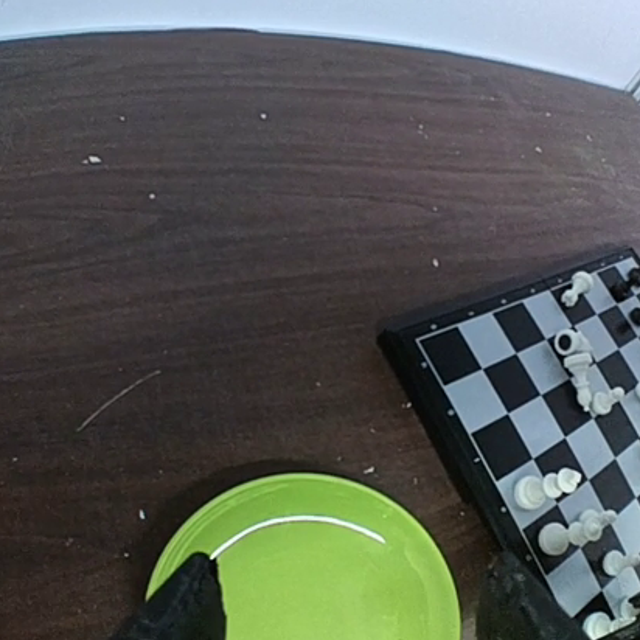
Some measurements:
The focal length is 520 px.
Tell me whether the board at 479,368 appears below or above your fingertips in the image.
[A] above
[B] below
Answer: [A] above
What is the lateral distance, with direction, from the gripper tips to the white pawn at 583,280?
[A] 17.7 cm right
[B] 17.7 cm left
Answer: [A] 17.7 cm right
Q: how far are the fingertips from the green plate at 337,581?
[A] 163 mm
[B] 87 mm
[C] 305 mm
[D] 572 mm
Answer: [A] 163 mm
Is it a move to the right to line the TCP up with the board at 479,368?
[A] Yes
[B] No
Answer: [A] Yes
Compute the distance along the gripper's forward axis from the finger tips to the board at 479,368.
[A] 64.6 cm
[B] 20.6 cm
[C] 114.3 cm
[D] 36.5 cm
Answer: [B] 20.6 cm
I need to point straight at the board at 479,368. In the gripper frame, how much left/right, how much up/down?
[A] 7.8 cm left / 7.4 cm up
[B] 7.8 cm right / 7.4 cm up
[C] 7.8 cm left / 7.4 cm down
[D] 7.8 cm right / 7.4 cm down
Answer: [D] 7.8 cm right / 7.4 cm down
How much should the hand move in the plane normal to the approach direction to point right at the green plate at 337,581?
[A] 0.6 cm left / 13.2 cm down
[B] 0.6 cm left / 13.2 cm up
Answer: [A] 0.6 cm left / 13.2 cm down
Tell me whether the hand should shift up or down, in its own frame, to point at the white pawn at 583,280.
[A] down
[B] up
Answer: [A] down
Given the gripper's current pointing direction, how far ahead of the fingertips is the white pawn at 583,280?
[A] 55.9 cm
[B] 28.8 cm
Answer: [B] 28.8 cm
